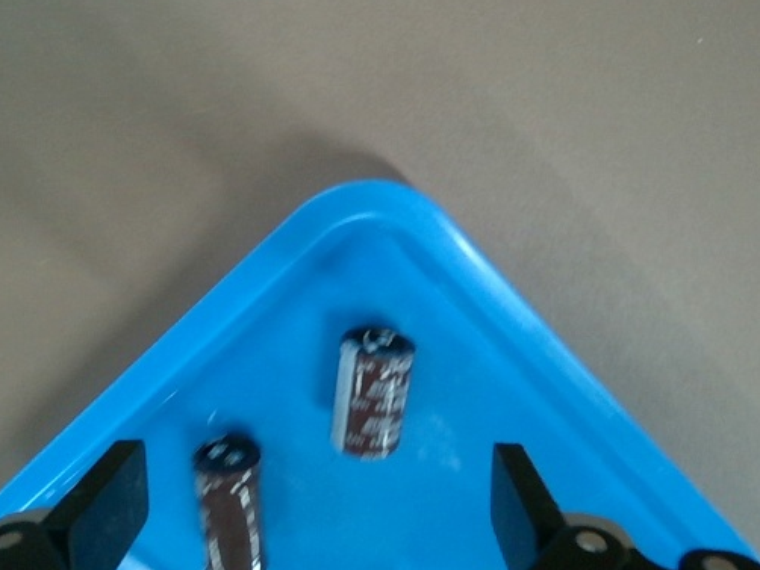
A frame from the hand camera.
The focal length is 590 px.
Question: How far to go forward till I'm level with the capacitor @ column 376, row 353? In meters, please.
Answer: 0.065 meters

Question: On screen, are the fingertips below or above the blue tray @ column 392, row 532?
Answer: above

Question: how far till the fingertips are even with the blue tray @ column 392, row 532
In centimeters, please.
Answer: 11.3 centimeters

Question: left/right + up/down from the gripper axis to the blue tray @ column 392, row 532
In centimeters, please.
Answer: right: 2.8 centimeters; down: 8.4 centimeters

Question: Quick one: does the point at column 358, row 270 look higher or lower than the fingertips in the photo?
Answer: higher

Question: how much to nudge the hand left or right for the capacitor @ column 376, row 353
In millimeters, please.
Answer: right: 18 millimeters

